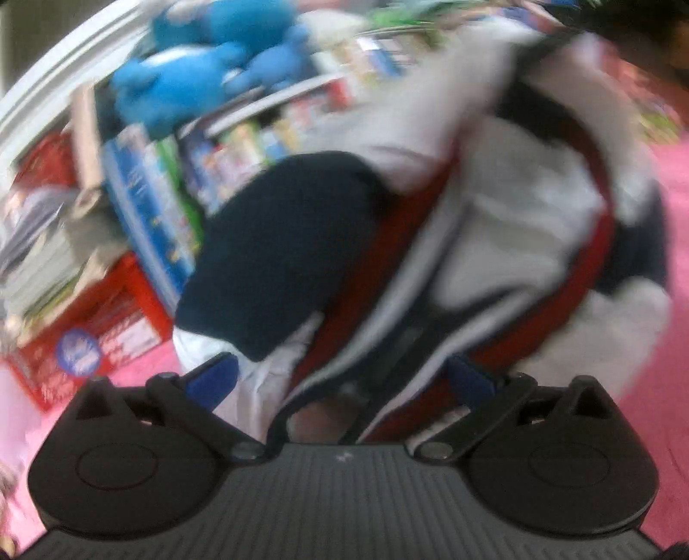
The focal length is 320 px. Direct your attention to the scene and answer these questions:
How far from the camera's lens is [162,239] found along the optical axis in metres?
0.37

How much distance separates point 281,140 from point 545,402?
0.43 m

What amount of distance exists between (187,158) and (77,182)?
0.16m

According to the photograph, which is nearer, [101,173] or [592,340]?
[592,340]

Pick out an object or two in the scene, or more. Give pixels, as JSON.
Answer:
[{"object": "folded garment", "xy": [517, 207]}]

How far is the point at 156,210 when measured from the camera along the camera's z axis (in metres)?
0.35

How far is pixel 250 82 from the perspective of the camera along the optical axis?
14.73 inches

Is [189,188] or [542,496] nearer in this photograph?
[542,496]

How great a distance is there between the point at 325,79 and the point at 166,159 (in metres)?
0.23

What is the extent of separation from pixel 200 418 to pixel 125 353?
16.31 inches

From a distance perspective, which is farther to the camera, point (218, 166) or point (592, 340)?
point (218, 166)

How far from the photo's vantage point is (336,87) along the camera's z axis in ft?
1.25

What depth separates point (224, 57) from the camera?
0.34 meters

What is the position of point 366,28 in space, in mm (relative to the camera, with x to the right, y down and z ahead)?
(40, -440, 438)

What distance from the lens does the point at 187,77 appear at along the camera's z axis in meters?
0.32

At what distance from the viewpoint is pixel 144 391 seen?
0.08m

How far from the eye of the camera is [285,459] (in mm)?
58

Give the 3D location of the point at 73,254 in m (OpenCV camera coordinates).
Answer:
(-0.309, -0.030, 0.274)
